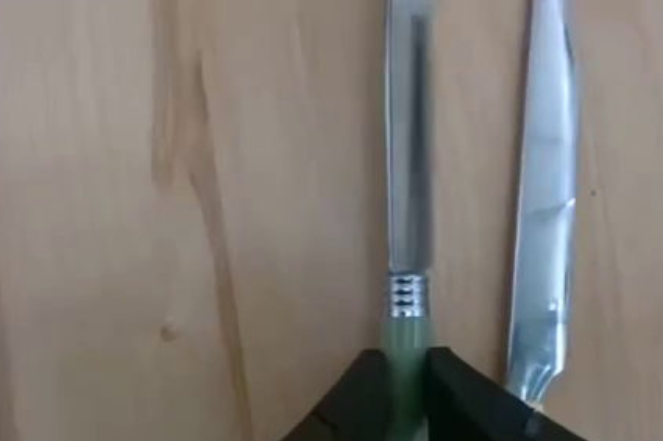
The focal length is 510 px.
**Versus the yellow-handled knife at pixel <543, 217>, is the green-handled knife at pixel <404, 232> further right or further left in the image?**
left

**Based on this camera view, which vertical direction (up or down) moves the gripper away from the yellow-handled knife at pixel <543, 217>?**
down

